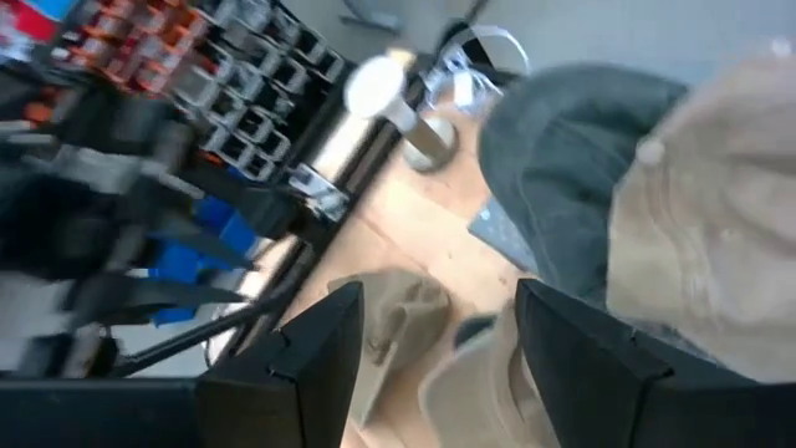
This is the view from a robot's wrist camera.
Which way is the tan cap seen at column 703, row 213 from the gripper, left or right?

right

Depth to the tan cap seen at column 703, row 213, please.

0.223 m

